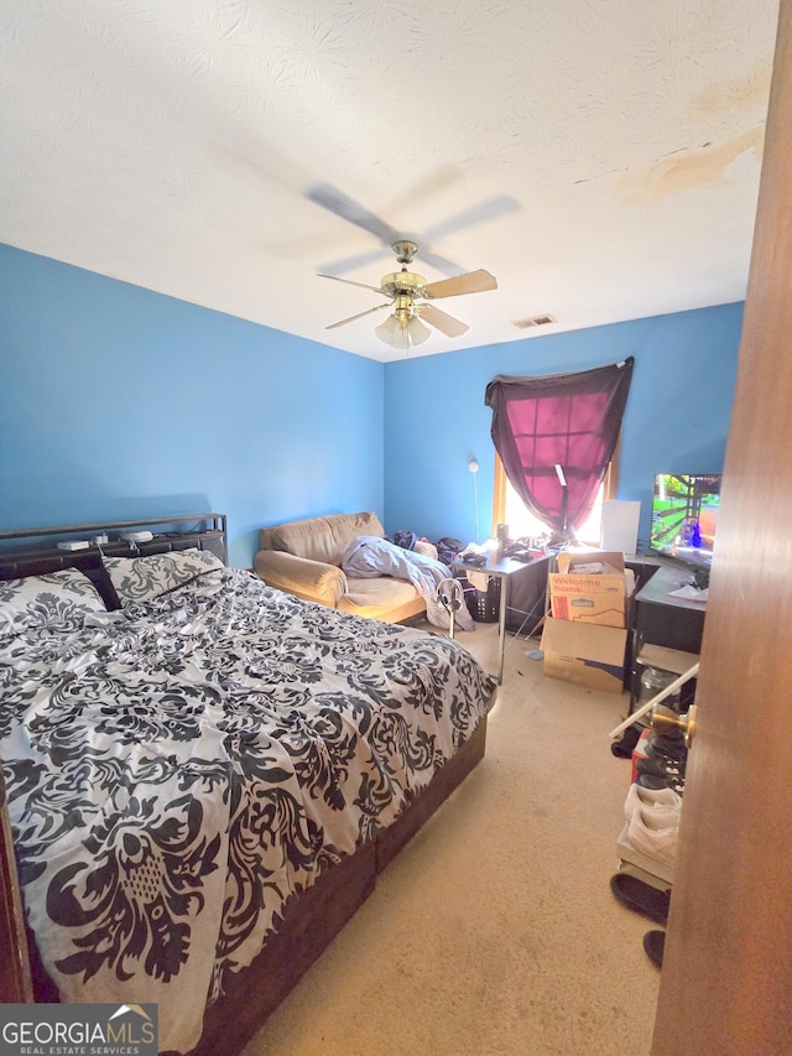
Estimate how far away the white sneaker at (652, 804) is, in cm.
157.9
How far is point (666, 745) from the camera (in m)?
1.807
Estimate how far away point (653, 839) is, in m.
1.453
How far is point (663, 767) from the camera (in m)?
1.735
